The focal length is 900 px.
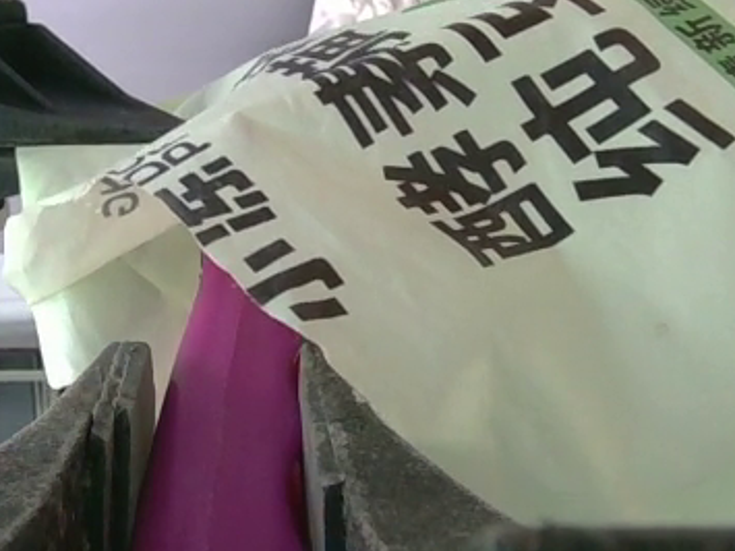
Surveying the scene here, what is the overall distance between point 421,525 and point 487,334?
3.05 inches

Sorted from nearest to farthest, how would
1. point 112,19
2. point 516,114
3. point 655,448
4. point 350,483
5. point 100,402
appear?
point 350,483
point 100,402
point 655,448
point 516,114
point 112,19

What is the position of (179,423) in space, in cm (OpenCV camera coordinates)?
(-2.5, 2.0, 11.8)

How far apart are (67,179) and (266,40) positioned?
0.634 metres

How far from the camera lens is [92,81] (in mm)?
257

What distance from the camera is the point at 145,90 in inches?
32.36

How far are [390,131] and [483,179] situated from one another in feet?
0.064

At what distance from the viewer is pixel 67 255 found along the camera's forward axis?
6.50 inches

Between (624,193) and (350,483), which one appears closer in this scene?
(350,483)

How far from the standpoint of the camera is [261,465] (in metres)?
0.111

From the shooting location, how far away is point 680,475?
0.515ft

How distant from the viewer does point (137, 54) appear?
2.617 ft

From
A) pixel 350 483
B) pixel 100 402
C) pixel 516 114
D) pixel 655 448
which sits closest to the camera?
pixel 350 483

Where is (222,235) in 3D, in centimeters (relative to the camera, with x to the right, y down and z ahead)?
(-2.5, -0.7, 15.0)

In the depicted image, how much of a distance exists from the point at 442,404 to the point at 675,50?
9.5 cm

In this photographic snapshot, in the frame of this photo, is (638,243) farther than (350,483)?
Yes

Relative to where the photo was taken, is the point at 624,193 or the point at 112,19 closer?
the point at 624,193

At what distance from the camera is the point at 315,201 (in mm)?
157

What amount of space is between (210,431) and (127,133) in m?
0.137

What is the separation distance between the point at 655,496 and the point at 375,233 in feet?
0.206

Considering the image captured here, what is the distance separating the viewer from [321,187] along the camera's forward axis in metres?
0.159

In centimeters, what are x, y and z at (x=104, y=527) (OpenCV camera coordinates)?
(-2.8, 2.7, 9.3)

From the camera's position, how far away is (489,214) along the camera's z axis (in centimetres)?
16.4
